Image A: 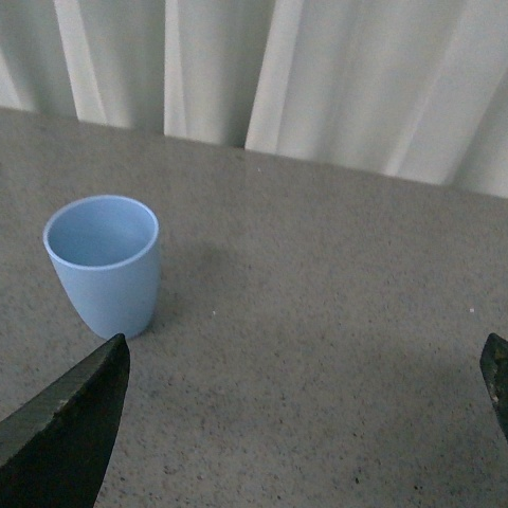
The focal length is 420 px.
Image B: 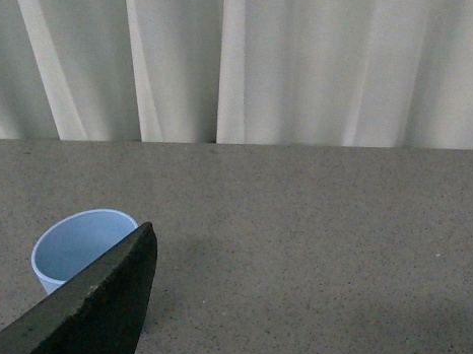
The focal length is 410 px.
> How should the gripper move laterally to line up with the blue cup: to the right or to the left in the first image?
left
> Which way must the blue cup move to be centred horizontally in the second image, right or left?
right
